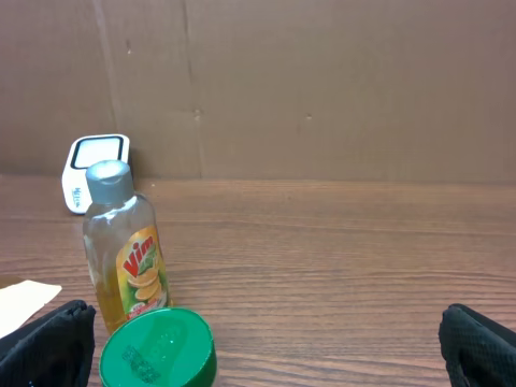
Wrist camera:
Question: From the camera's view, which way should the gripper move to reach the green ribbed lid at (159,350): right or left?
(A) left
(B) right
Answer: A

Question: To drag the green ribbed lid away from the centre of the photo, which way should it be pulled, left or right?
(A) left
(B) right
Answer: A

